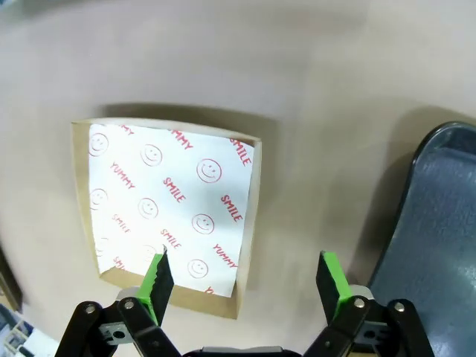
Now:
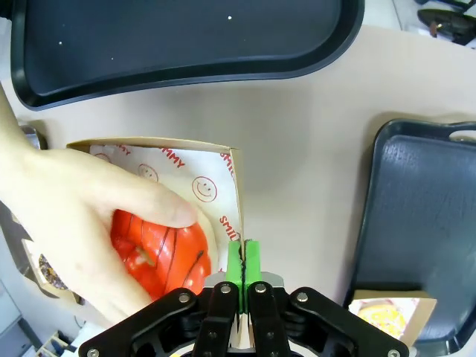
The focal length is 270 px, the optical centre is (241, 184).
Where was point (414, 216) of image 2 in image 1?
[443, 269]
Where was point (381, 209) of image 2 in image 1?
[399, 259]
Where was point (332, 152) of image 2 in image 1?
[335, 166]
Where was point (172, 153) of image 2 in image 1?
moved
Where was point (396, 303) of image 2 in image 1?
out of view
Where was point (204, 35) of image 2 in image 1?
out of view
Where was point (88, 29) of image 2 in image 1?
out of view
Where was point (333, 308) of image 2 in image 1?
on the gripper
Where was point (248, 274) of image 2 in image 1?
on the gripper
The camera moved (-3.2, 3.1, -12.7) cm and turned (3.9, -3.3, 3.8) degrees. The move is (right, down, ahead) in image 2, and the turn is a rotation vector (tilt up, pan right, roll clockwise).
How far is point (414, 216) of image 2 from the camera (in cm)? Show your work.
In image 1: (443, 269)
Lens distortion: too large to triangulate
Depth ≈ 28.4 cm
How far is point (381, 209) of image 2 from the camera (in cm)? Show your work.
In image 1: (399, 259)
Lens distortion: too large to triangulate
Depth ≈ 29.2 cm
